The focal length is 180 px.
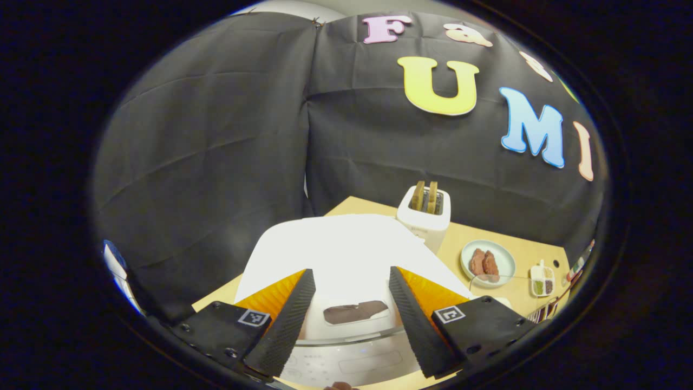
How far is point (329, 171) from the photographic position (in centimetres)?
97.7

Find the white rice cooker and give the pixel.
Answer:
(346, 246)

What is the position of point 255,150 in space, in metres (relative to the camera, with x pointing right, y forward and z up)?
(-0.427, 0.700, 0.249)

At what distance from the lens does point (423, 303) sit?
81mm

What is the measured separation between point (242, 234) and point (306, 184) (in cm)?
54.9

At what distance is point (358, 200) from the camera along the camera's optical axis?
871 mm

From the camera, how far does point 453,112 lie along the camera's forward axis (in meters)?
0.531

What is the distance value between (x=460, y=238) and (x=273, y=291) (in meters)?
0.704

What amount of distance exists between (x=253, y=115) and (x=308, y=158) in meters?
0.467

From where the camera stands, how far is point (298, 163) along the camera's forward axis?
3.000 feet

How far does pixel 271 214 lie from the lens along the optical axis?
872mm

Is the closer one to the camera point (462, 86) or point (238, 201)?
point (462, 86)

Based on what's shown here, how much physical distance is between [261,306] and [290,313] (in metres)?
0.019

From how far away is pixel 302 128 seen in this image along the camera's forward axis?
856 millimetres

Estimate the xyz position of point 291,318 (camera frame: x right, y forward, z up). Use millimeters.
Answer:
(-34, 75, -82)

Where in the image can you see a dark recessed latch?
(354, 312)

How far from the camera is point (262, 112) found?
653mm

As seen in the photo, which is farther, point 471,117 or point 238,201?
point 238,201

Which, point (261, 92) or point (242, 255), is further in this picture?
point (242, 255)
